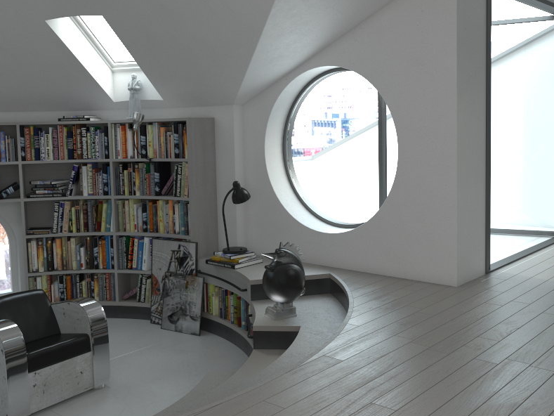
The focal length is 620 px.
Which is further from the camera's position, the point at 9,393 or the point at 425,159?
the point at 425,159

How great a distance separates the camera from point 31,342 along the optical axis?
185 inches

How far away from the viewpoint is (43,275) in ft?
21.3

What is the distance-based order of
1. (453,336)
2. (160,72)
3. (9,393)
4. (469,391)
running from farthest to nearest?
(160,72)
(9,393)
(453,336)
(469,391)

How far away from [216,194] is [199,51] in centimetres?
157

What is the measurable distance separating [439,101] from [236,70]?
175 cm

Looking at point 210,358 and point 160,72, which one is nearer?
point 210,358

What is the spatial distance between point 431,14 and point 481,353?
2578mm

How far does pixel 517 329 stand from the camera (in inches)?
147

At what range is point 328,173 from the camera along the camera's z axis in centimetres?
2570

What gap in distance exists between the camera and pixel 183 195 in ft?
20.0

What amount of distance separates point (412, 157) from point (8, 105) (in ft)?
13.7

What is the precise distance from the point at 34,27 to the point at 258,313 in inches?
126

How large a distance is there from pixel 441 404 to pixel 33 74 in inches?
197

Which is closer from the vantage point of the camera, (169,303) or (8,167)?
(169,303)

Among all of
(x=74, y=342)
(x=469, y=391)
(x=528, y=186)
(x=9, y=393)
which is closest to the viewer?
(x=469, y=391)

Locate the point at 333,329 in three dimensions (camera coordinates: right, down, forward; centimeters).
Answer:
(40, 85, 439)

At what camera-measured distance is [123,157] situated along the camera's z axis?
6357 millimetres

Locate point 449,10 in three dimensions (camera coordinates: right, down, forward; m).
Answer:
(1.28, -1.46, 4.54)

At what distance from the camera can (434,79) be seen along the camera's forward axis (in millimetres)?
4680

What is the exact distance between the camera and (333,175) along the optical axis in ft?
84.1

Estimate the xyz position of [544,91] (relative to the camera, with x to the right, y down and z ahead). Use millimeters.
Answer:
(11589, -5062, 26600)

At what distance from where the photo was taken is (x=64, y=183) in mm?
6711
